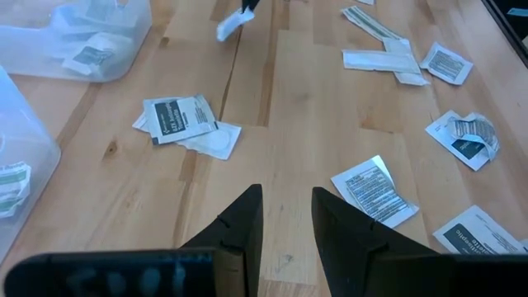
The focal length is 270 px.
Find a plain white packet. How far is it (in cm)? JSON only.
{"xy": [448, 66], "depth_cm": 31.8}
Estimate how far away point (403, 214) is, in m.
0.21
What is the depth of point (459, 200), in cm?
22.3
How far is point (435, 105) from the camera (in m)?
0.28
